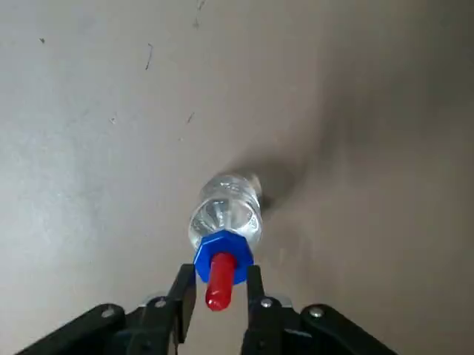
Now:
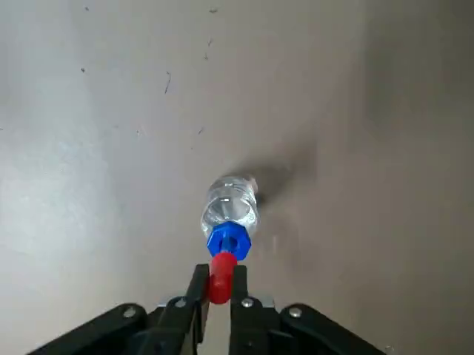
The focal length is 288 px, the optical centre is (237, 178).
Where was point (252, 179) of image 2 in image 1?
[255, 178]
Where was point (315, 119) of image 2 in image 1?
[332, 104]
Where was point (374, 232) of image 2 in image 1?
[399, 244]
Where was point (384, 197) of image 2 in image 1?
[413, 201]
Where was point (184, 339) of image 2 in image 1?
on the gripper
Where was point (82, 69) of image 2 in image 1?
[42, 40]
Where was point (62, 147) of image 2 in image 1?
[21, 135]
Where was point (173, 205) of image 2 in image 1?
[158, 208]
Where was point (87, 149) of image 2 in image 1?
[52, 138]
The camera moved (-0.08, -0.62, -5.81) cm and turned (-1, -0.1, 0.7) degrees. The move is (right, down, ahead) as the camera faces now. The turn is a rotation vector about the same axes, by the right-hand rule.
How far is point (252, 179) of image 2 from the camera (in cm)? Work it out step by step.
Same point in image 1: (255, 178)
Lens distortion: small
With the camera's turn undone = (255, 178) rotated by (1, 0.1, -0.7) degrees = (255, 173)
Shift in y = 173 - 179 = -6 px, too small to triangulate
Depth by eye ≈ 32.6 cm
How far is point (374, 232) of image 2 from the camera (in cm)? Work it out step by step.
Same point in image 1: (399, 244)
Lens distortion: small
With the camera's turn undone = (399, 244) rotated by (1, 0.1, -0.7) degrees = (400, 237)
Shift in x = 400 - 374 = 26 px
Pixels from centre = 400 - 237 = 163 px
Depth = (focal length × move right - pixels from centre × move ahead) / shift = (288 × (-0.08) - 163 × (-5.81)) / 26 = (-23.04 - (-947.03)) / 26 = 923.99 / 26 = 35.5 cm
